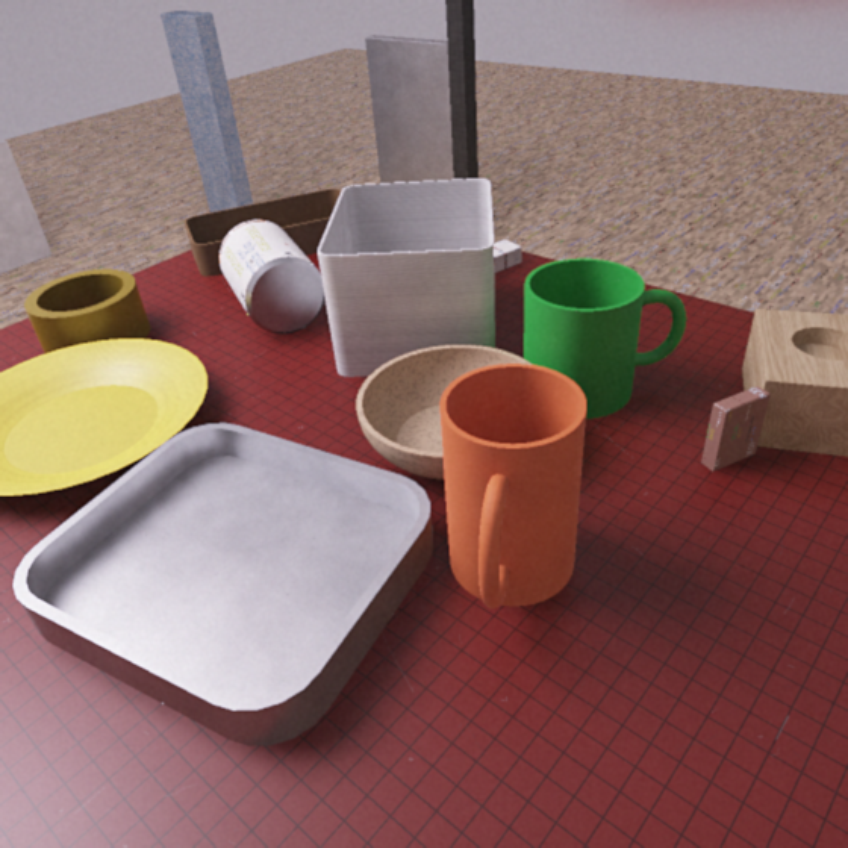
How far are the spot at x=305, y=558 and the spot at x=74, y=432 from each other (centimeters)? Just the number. 25
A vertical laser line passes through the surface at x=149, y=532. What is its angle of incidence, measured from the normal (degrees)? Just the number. 0
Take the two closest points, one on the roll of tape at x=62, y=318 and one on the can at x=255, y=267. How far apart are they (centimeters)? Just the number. 8
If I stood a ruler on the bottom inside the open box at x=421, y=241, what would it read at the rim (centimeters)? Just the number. 11
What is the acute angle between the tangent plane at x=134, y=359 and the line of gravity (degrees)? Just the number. 62
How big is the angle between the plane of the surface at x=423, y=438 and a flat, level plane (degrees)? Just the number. 0
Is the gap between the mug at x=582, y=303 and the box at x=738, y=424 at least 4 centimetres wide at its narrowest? yes
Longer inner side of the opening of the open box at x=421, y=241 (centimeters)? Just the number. 15
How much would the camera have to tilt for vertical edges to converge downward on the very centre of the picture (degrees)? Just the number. 53
